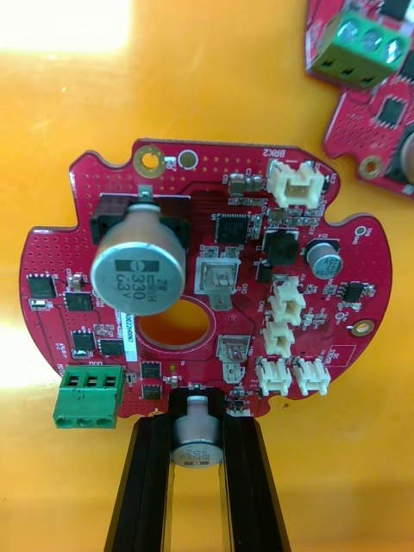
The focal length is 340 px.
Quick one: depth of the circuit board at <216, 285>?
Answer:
Roughly 0.094 meters
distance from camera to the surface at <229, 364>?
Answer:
Roughly 0.112 meters
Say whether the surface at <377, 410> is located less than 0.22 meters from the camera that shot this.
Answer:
Yes
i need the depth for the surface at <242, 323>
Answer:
Roughly 0.104 meters
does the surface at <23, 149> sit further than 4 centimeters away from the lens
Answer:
Yes
